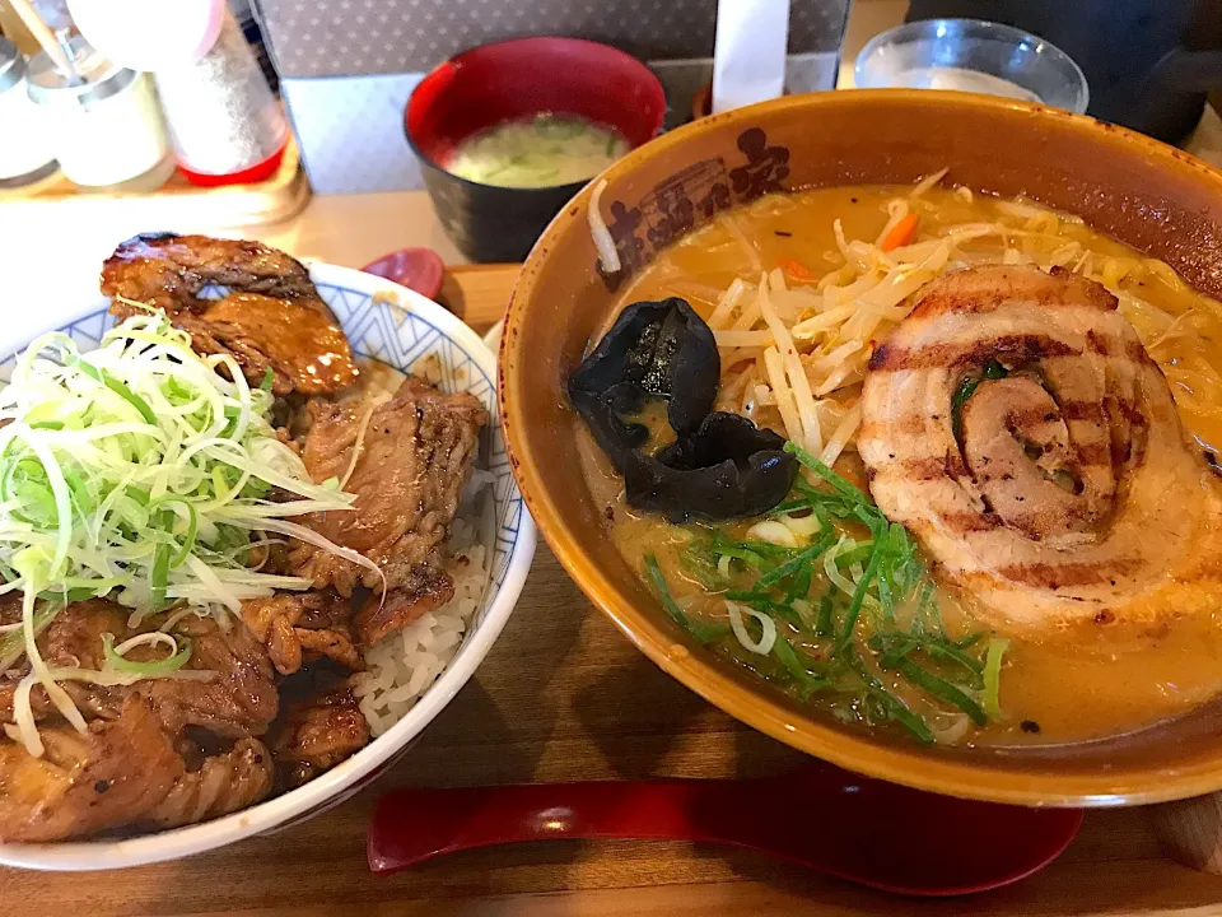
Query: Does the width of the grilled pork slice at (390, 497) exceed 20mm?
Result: Yes
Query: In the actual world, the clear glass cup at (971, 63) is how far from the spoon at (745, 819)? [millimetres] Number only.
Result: 318
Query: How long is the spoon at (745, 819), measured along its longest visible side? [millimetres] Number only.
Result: 185
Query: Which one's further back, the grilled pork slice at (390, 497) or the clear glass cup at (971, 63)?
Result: clear glass cup
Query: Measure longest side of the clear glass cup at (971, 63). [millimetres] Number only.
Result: 88
